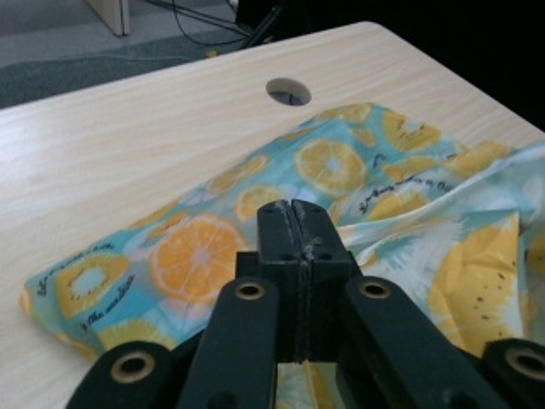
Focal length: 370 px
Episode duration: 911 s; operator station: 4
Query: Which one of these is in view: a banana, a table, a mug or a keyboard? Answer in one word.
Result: Table
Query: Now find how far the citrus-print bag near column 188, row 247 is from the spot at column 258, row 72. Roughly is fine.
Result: around 276mm
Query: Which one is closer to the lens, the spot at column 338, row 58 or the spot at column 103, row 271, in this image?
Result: the spot at column 103, row 271
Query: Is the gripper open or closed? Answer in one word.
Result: Closed
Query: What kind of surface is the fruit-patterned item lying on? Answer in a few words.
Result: A light wood-grain tabletop
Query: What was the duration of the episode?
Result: The episode lasted 911 s.
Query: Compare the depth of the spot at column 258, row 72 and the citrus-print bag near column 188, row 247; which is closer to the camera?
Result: the citrus-print bag near column 188, row 247
